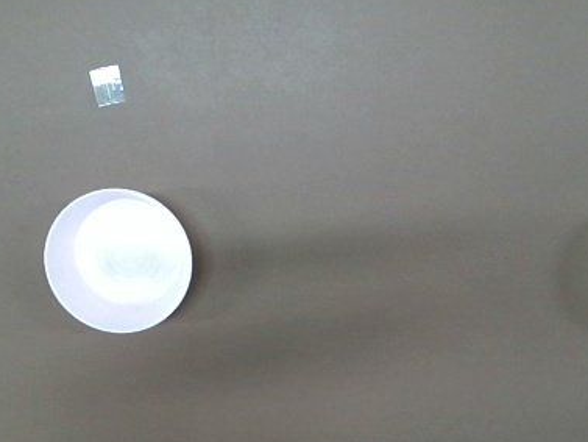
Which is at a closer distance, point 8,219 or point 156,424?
point 8,219

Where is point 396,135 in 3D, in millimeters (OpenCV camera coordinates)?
(86, -71, 521)

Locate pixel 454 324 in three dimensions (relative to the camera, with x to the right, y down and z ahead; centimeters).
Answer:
(14.5, 9.4, 55.0)

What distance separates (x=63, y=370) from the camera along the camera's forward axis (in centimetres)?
53.5

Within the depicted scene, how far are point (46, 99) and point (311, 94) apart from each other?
219 mm

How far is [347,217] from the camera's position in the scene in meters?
0.53

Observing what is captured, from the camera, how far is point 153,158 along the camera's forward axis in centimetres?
51.1

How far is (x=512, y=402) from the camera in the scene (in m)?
0.56

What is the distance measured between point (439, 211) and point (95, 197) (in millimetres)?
291

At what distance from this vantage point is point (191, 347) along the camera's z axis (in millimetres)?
538

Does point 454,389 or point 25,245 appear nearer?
point 25,245

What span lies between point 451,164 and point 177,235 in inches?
9.52

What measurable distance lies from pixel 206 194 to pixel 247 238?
0.05 metres

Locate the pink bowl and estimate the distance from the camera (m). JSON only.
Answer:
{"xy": [117, 261], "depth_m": 0.518}

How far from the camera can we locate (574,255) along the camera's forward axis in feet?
1.79

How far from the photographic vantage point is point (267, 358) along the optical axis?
54.4 centimetres

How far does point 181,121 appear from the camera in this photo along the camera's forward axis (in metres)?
0.51
